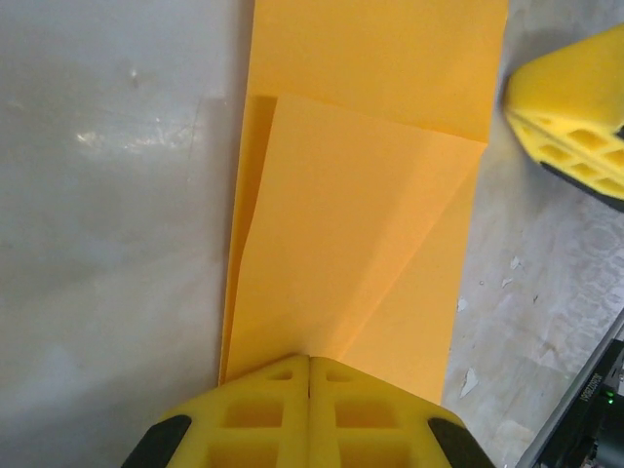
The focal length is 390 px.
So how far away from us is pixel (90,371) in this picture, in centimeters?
6.2 cm.

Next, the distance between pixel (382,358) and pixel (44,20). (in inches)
4.2 in.

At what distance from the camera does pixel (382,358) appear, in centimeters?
11.4 cm.

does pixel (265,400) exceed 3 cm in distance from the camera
Yes.

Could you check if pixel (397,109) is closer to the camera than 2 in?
No.

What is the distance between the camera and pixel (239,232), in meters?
0.075 m.

